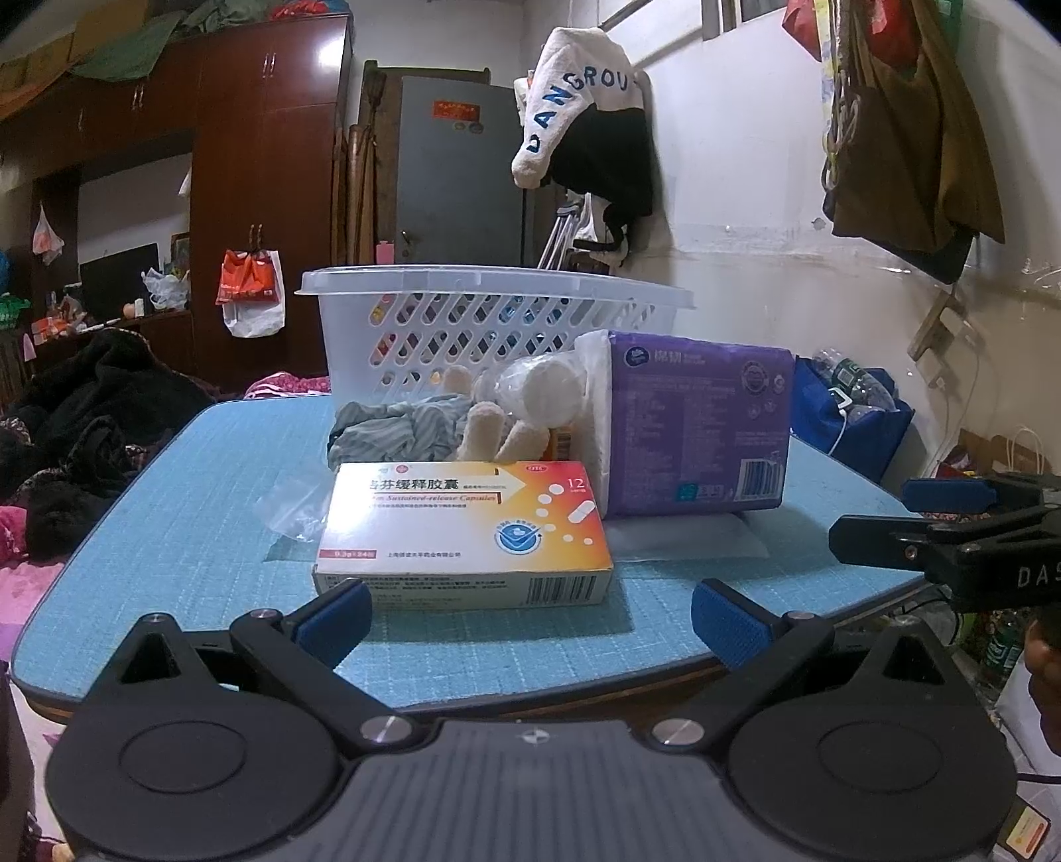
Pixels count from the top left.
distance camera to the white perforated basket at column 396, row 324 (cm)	29.4
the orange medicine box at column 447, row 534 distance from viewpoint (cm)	20.9
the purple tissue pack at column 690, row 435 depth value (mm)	251
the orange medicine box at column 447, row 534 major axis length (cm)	12.4
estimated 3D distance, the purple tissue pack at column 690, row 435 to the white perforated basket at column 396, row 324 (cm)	18.9
